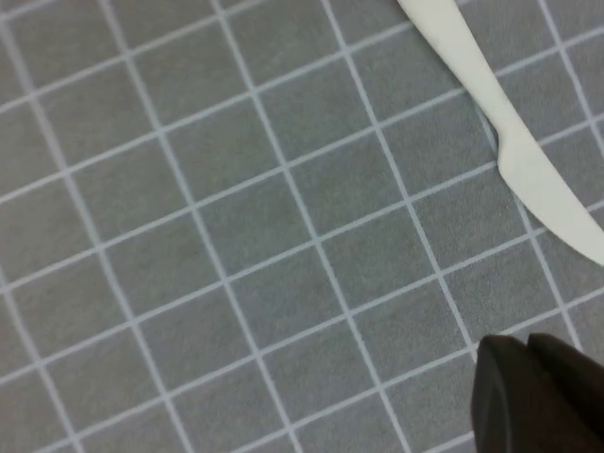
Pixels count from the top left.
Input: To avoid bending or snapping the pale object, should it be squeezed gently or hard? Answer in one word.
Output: Gently
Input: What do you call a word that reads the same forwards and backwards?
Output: A palindrome
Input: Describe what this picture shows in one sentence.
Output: An off-white knife lies on a grey tiled surface with pale grid lines, and part of a dark gripper shows at the lower right.
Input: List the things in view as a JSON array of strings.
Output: ["knife", "tiled surface", "gripper"]
Input: What's the as-the-crow-flies distance from the surface at x=56, y=190 to the knife at pixel x=510, y=142? Give it in mm. Answer in JSON.
Output: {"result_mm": 221}
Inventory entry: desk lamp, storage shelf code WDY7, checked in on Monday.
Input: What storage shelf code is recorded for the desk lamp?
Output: WDY7
